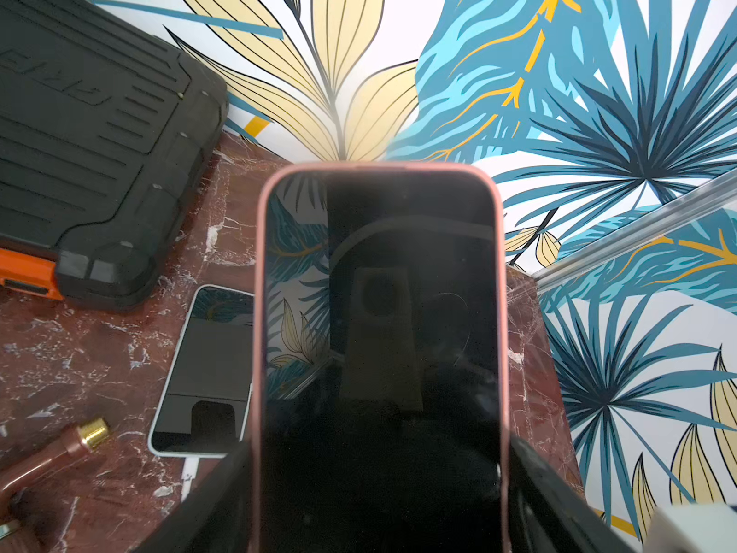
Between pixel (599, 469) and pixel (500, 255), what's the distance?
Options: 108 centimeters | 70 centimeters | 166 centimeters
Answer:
70 centimeters
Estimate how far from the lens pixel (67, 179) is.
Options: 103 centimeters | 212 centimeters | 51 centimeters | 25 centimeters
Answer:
25 centimeters
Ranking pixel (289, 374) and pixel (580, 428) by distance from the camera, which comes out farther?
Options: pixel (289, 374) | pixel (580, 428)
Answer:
pixel (580, 428)
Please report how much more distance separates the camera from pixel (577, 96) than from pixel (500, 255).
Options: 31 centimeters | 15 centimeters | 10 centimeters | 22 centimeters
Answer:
31 centimeters
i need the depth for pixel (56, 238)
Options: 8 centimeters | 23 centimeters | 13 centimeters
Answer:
23 centimeters
